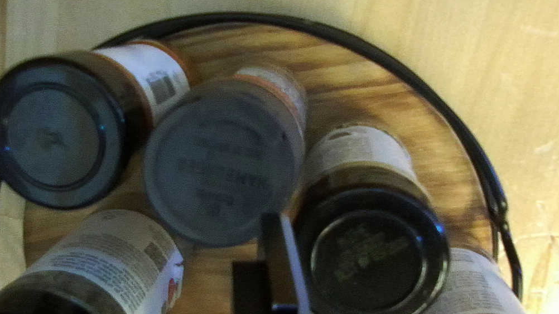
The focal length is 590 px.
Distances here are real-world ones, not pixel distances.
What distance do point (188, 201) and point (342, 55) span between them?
12.4cm

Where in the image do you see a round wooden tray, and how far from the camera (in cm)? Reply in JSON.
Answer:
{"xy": [376, 95], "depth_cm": 25.9}

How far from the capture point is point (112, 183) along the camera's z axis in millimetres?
165

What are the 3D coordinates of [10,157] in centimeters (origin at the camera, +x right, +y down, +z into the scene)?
(-7.7, 0.0, 16.1)

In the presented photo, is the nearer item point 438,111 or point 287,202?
point 287,202

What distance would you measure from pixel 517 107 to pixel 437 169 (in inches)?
1.99

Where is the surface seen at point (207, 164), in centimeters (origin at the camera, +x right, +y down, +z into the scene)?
(-1.9, 0.2, 15.4)

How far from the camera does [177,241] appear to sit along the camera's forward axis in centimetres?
25.8

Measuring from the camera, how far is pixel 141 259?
0.217 meters

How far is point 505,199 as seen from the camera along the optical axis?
26.7 cm

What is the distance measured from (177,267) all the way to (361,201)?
0.111m

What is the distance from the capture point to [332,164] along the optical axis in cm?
18.5

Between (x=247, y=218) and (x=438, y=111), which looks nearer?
(x=247, y=218)

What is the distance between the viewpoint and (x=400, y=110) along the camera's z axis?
260 mm

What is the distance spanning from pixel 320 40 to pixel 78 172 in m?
0.130

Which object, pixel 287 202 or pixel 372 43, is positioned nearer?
pixel 287 202

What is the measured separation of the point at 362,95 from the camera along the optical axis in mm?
259

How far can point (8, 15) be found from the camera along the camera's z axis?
0.286 metres
